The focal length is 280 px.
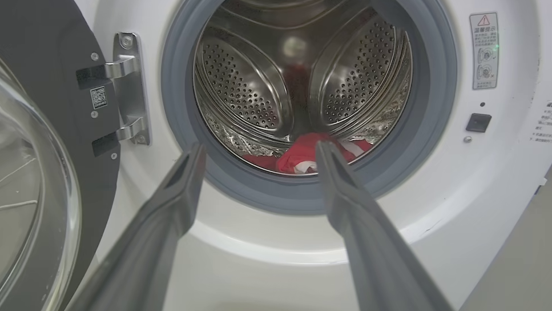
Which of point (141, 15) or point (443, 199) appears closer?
point (141, 15)

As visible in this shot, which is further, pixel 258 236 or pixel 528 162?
pixel 258 236

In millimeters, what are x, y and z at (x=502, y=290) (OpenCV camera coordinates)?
(552, 330, 713)

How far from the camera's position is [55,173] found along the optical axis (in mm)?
195

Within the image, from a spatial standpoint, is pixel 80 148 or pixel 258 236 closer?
pixel 80 148

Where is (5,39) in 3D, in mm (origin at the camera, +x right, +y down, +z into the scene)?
(-198, -84, 186)

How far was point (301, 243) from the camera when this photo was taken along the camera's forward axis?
0.452m

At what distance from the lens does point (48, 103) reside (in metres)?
0.230

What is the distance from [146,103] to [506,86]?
41.9 centimetres

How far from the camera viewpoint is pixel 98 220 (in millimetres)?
319

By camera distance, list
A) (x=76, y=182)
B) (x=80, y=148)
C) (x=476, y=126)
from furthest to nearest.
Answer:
(x=476, y=126)
(x=80, y=148)
(x=76, y=182)

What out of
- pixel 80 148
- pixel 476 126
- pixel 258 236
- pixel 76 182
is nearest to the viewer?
pixel 76 182

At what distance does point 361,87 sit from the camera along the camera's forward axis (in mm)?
722

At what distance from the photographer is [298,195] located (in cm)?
42.5

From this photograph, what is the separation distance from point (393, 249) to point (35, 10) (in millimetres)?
285

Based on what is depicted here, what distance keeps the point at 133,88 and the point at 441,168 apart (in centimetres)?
39.9

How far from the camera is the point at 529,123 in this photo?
312 mm

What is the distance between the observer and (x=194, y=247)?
1.449ft

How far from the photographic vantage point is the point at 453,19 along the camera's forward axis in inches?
10.99

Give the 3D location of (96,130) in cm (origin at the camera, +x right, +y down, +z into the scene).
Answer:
(-18.8, -2.6, 28.5)

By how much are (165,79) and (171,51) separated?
35 mm

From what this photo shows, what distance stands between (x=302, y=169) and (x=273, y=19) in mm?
360

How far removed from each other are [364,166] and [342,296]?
22.3cm
